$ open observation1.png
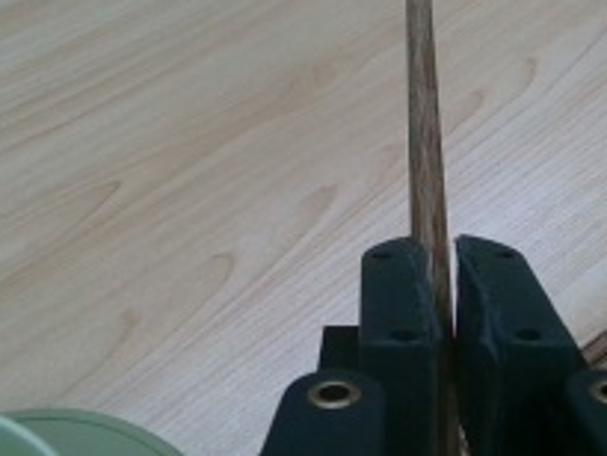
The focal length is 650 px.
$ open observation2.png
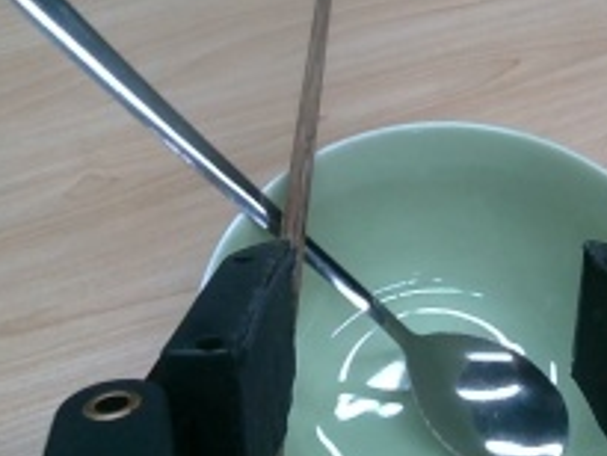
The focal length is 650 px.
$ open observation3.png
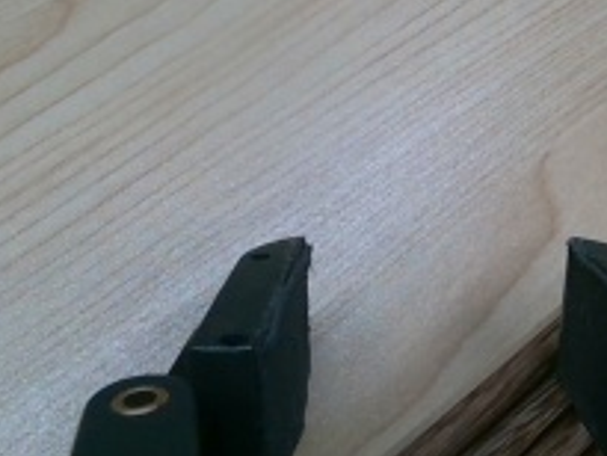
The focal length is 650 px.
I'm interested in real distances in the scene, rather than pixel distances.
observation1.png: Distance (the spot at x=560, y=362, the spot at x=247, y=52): 10.8 inches
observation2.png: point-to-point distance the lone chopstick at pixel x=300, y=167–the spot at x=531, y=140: 2.5 inches
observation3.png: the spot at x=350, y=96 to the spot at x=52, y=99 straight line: 2.4 inches
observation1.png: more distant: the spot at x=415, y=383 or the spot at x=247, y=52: The spot at x=247, y=52
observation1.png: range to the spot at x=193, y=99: 12.1 inches
